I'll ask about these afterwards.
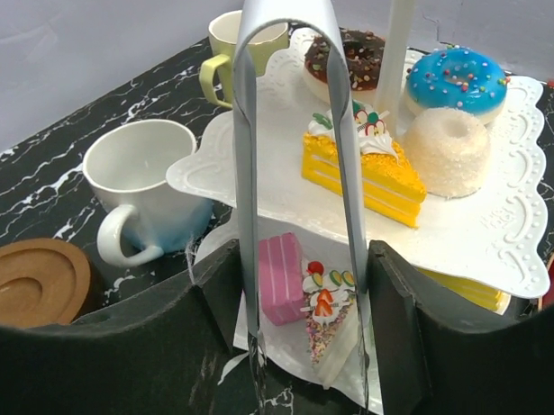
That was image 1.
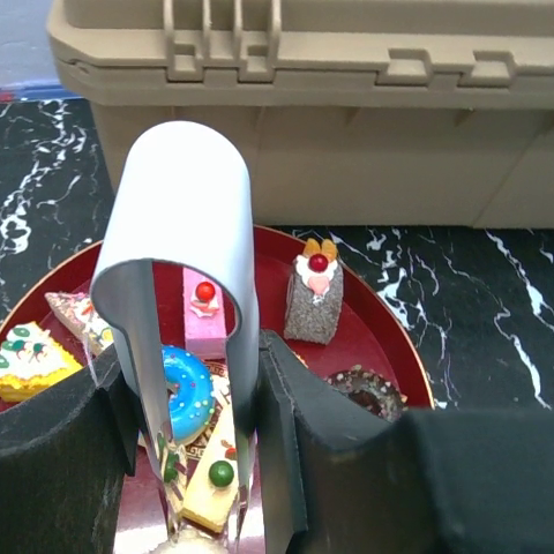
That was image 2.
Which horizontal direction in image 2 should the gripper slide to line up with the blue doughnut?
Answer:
Left
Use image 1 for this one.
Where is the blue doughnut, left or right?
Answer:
Right
